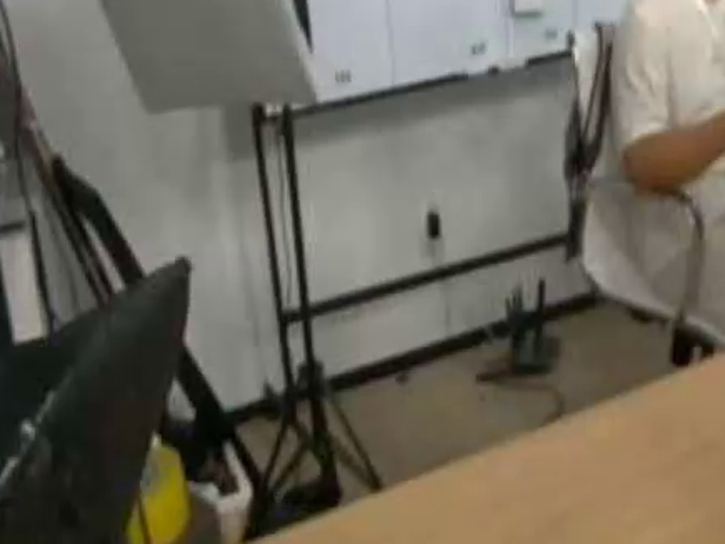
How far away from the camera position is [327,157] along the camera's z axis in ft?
9.73

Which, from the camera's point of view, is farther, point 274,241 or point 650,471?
point 274,241

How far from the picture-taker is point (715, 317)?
5.888 feet

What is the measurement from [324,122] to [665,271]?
141.0 centimetres

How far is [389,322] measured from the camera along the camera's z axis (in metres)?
3.12

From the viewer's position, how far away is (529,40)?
3.02 meters

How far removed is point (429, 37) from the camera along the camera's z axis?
2864mm

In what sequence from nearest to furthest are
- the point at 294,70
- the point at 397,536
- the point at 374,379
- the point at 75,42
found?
the point at 397,536
the point at 294,70
the point at 75,42
the point at 374,379

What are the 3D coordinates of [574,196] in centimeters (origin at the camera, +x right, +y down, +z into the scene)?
(59.1, -15.9, 221.8)

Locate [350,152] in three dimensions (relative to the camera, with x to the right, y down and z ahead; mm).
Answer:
(-34, -326, 2994)

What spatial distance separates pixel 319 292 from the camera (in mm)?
3020

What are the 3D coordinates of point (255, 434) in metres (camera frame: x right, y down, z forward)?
(-0.351, 0.410, 2.756)

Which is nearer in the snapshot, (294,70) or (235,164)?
(294,70)

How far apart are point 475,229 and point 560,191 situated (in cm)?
41.6

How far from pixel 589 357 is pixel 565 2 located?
1.02 m

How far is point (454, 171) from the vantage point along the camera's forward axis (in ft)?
10.39

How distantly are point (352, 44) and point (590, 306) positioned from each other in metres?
1.34

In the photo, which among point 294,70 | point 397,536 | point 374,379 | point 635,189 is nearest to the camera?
point 397,536

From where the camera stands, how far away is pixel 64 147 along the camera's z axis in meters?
2.63

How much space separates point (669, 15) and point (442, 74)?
3.466 ft

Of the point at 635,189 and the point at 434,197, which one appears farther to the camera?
the point at 434,197

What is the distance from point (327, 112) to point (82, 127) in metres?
0.81

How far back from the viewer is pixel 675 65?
1.92 meters
